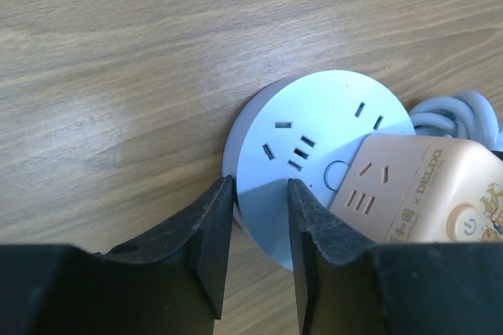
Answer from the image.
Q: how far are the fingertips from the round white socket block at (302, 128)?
3.1 cm.
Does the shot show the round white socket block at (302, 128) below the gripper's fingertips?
No.
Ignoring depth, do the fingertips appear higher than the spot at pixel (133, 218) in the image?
Yes.
